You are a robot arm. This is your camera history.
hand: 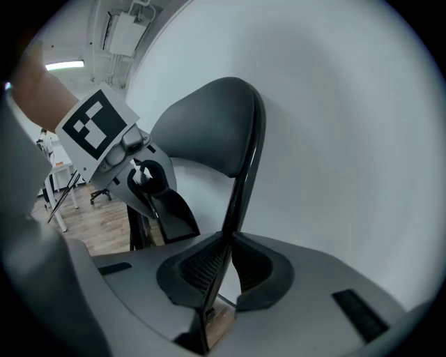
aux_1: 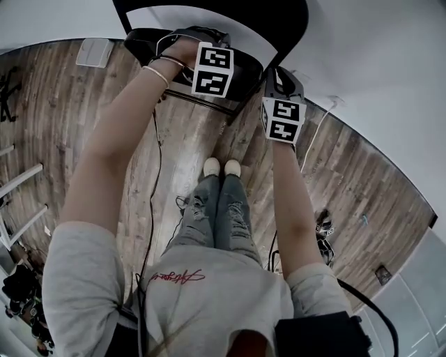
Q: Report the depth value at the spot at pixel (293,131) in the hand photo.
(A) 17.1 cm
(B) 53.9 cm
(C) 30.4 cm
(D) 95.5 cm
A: A
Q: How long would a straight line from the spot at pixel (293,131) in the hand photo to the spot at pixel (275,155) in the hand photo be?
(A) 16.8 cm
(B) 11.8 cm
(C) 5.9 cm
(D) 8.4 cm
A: C
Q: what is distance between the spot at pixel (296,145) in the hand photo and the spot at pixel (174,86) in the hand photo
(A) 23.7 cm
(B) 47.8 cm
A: B
